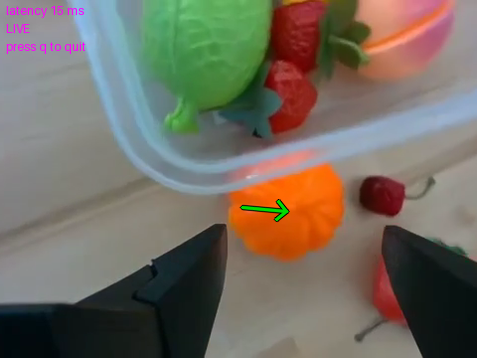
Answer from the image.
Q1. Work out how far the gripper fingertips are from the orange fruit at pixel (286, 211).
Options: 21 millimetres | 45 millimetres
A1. 21 millimetres

